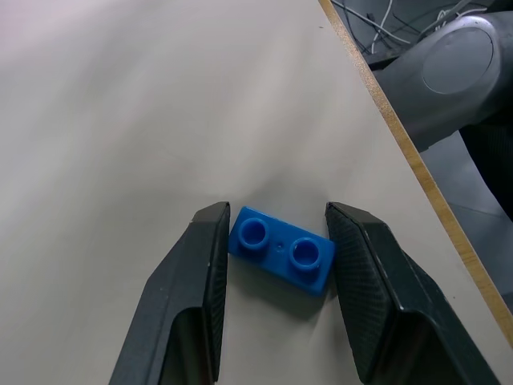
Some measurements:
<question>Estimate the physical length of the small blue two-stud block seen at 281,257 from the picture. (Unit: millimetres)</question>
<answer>31 millimeters.</answer>
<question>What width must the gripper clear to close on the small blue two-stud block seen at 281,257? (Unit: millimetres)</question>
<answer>15 millimeters.</answer>
